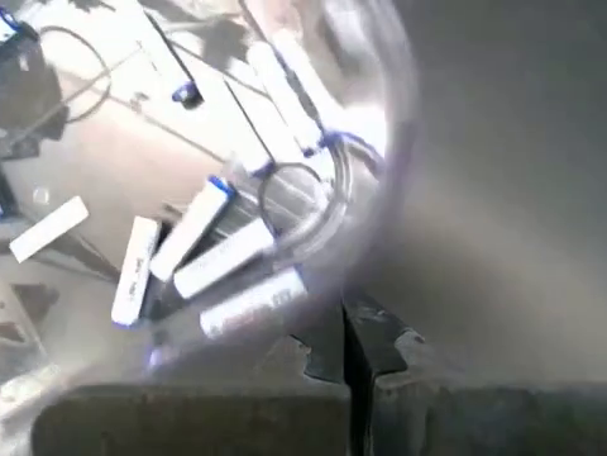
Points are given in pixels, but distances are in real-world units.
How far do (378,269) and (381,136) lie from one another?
0.168 ft

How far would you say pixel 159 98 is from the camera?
0.557 feet

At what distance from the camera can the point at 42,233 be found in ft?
0.578

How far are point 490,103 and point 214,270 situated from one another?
0.403ft

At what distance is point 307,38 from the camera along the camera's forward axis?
0.539 ft

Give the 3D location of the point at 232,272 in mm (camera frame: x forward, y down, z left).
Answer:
(164, 18, 29)

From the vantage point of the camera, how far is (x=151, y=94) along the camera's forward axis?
0.170 m

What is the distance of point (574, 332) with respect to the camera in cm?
15.1

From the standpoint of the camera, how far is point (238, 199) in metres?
0.164

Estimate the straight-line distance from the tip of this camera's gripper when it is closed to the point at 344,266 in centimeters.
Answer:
5.2

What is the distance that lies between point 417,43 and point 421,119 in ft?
0.097

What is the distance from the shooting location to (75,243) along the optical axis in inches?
6.86

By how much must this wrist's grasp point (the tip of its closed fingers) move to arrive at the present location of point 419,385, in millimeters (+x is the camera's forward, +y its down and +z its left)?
(-52, 3, -11)

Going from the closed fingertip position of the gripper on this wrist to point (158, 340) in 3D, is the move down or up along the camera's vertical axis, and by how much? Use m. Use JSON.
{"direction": "down", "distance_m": 0.029}

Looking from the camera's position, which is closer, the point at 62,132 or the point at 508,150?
the point at 508,150

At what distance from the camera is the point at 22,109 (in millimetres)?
178

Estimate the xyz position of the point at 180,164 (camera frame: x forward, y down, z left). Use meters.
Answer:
(0.168, -0.027, 0.051)

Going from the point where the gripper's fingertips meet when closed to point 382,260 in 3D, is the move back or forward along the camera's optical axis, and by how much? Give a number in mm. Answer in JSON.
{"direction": "forward", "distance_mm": 49}

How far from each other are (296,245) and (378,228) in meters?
0.032

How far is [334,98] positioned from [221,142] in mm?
48

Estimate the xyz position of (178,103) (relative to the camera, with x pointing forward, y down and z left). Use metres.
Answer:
(0.169, -0.052, 0.052)

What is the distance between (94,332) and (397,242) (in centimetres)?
13.4

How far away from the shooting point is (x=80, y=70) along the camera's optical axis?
0.574 feet

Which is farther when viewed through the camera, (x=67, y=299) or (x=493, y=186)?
(x=67, y=299)
